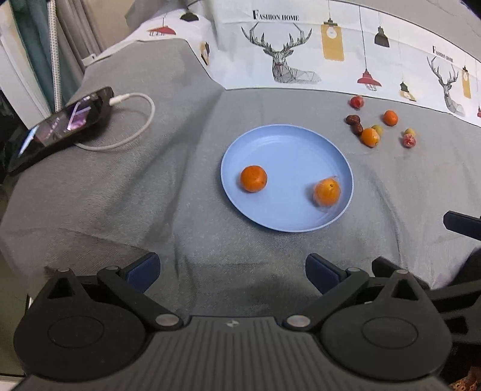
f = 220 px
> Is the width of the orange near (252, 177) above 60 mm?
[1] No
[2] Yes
[1]
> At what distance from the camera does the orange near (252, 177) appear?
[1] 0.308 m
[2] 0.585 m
[1]
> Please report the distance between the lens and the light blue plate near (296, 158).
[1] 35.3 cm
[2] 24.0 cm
[1]
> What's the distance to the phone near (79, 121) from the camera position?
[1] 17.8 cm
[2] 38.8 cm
[1]
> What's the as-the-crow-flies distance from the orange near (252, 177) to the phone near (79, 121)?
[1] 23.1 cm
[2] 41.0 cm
[1]
